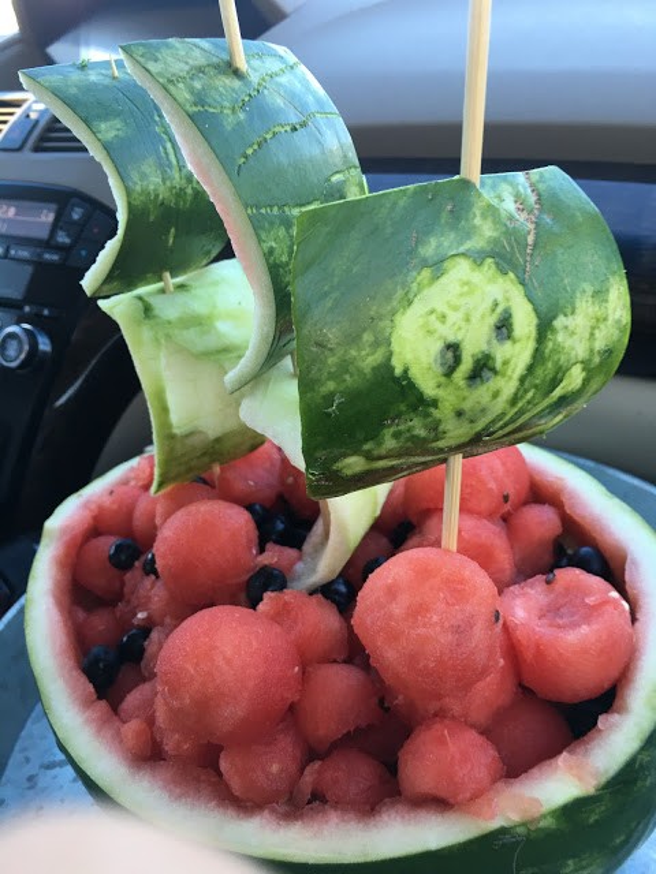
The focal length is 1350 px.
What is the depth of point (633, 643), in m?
0.306
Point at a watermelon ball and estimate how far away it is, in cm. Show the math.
Pixel: (428, 623)
Opposite edges: (420, 548), (436, 705)
Span in pixels = √((436 - 420)² + (705 - 548)²) = 158 px
Real span ≈ 3.3 cm
Distance from the camera = focal length · real span / span in pixels = 1350 · 3.3 / 158 = 28.2 cm
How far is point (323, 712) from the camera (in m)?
0.293
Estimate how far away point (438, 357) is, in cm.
25.7
